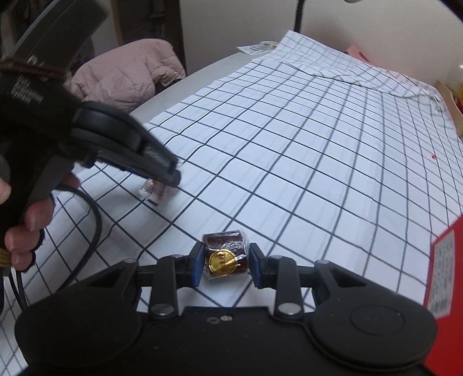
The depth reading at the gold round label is 5.2 in.
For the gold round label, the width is 0.7 in.
